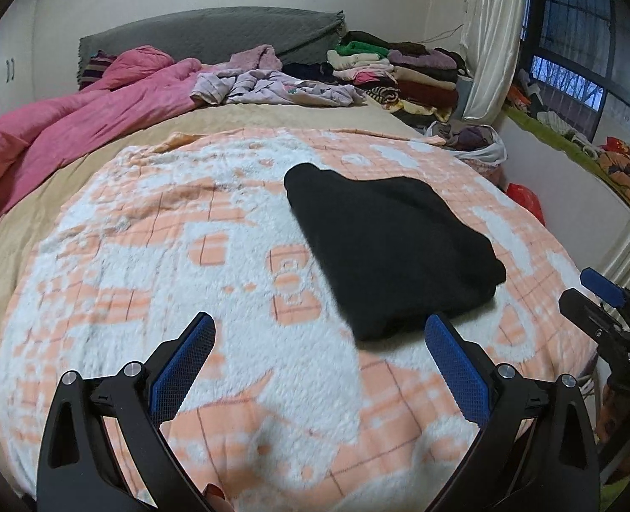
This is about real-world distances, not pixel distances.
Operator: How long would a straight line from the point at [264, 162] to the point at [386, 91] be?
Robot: Somewhere around 1388 millimeters.
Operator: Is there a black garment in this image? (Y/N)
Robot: Y
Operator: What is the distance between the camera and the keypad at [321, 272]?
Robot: I can't spot any keypad.
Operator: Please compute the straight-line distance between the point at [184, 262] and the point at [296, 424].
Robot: Looks like 201 millimeters.
